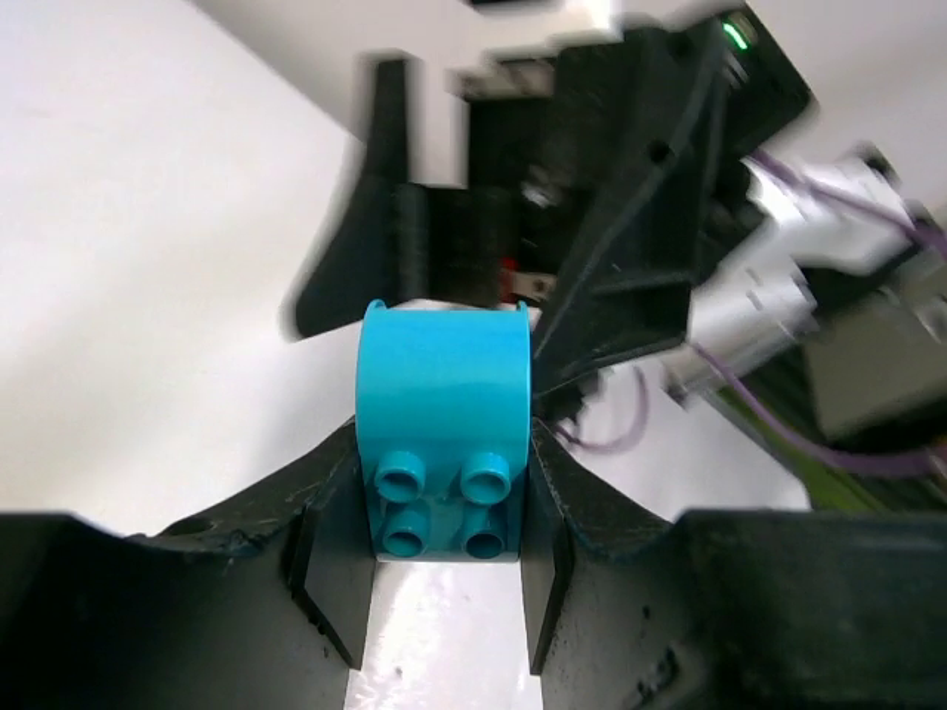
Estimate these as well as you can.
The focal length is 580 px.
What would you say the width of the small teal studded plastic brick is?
roughly 34 millimeters

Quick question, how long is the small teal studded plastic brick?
roughly 55 millimeters

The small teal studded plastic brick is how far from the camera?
roughly 115 millimeters

